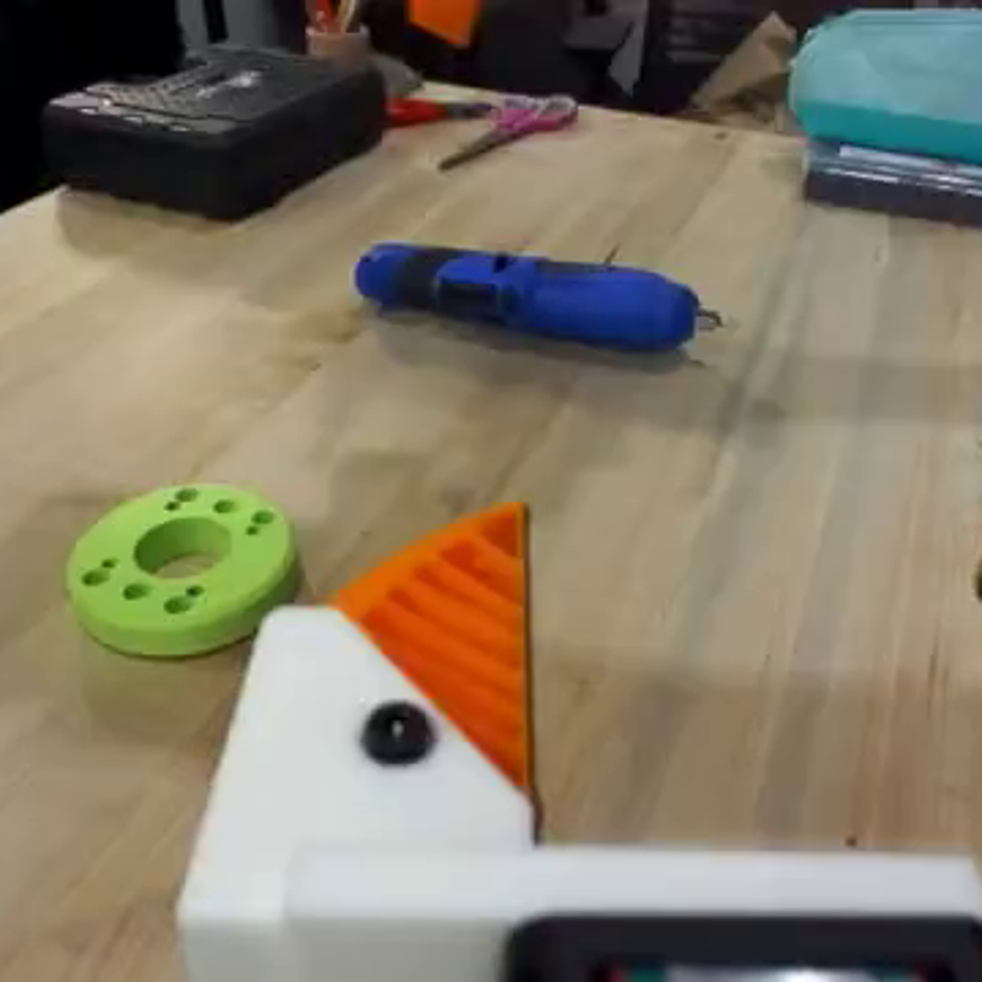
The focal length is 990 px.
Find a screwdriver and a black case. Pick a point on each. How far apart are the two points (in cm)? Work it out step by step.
Screwdriver: pixel (623, 309), depth: about 55.4 cm
Black case: pixel (203, 140), depth: about 68.7 cm
Difference in the image plane: about 31.2 cm
Depth difference = 68.7 - 55.4 = 13.3 cm
Total distance = sqrt(difference in the image plane^2 + depth difference^2) = sqrt(31.2^2 + 13.3^2) = 33.9 cm
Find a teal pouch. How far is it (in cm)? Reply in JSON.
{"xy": [980, 85], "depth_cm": 72.7}
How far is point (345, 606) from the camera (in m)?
0.16
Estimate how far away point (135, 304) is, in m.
0.61
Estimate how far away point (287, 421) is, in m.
0.51
